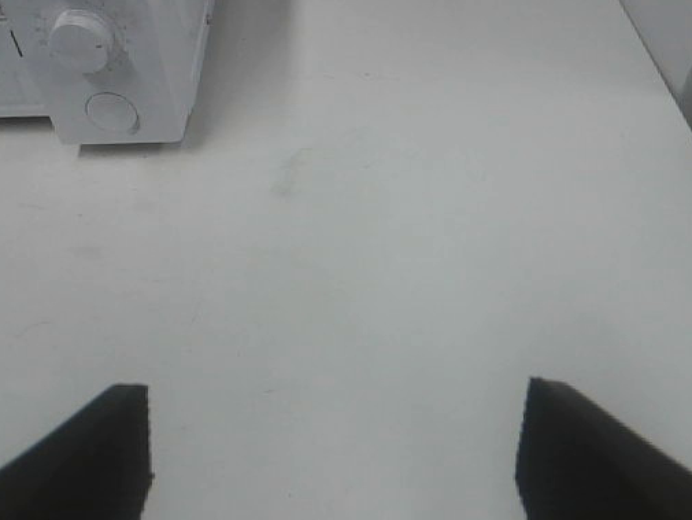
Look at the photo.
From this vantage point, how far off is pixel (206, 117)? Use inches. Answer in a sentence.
The depth is 22.0 inches.

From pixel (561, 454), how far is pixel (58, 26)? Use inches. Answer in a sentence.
The distance is about 16.5 inches.

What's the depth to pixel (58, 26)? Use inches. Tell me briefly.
16.6 inches, roughly.

